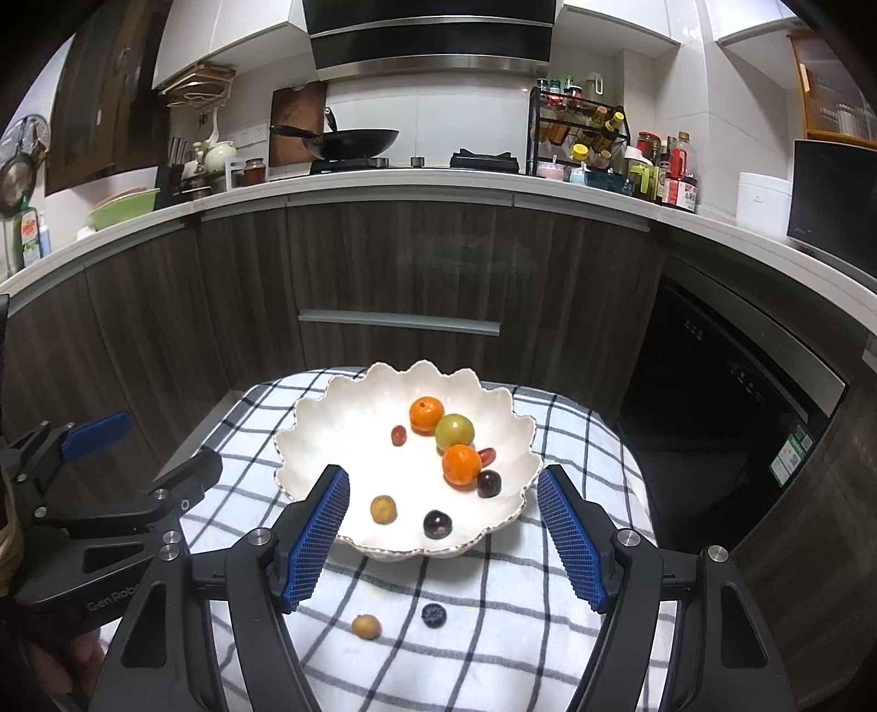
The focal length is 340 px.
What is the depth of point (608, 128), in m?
0.800
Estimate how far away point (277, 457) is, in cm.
38.8
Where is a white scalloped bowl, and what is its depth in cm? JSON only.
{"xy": [312, 438], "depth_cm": 38.0}
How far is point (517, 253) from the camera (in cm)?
77.2
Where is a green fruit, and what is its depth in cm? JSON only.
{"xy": [454, 431], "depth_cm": 38.6}
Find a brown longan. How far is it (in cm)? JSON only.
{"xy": [382, 509], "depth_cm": 31.3}
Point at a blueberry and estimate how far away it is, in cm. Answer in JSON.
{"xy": [434, 614], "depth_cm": 23.5}
